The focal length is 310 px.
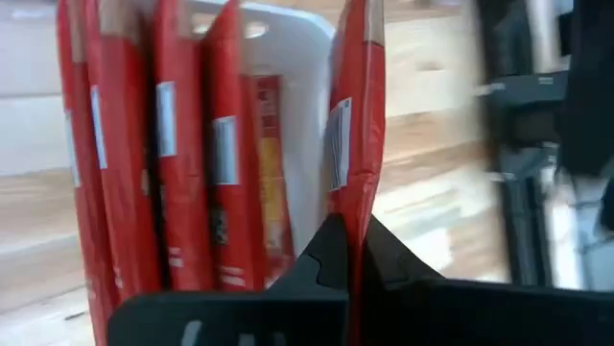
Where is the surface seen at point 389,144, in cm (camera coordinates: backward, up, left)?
(-31.4, 3.3, -7.8)

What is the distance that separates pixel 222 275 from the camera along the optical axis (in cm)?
12.5

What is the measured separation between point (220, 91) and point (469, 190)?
337 mm

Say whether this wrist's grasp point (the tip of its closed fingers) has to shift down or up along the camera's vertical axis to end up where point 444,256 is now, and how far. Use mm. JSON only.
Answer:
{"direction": "down", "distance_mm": 70}

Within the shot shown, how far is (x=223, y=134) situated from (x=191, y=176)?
0.021 m

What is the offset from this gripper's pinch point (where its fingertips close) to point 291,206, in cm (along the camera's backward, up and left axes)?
(-13.6, -0.4, 2.7)

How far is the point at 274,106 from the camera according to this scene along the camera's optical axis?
232 mm

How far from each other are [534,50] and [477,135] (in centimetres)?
16.0

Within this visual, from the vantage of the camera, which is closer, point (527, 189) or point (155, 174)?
point (155, 174)

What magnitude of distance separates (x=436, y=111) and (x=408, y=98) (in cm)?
4.4

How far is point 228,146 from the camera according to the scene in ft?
0.404

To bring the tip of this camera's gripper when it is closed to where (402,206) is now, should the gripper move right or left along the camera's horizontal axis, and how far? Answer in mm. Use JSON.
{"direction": "right", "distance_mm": 82}

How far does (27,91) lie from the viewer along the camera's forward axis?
0.598 ft

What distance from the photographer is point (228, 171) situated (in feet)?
0.405

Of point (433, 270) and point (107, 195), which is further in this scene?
point (107, 195)

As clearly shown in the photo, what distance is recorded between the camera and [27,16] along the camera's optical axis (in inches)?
7.18

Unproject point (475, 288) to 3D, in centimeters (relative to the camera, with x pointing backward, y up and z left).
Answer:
(-3.7, -1.3, -2.0)

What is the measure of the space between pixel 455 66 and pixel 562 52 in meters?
0.232

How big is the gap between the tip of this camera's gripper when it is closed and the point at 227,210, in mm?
47

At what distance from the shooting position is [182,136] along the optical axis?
11.6 cm

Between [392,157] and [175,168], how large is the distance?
240 mm

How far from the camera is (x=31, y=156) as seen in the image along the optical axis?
183mm

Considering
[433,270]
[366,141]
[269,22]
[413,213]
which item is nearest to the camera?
[433,270]

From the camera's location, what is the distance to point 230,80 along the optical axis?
123mm

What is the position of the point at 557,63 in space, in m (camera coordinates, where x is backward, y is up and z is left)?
(-0.452, 0.166, -0.360)

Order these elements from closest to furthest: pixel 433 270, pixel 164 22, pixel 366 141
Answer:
pixel 433 270
pixel 366 141
pixel 164 22

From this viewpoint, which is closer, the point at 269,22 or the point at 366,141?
the point at 366,141
